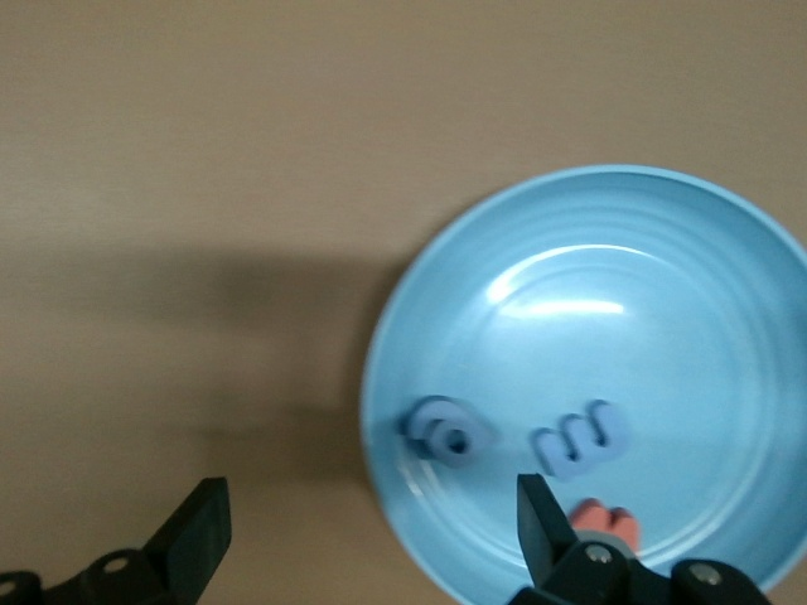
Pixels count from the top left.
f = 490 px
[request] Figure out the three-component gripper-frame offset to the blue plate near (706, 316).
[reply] 142 mm to the right, then 48 mm up, then 52 mm forward
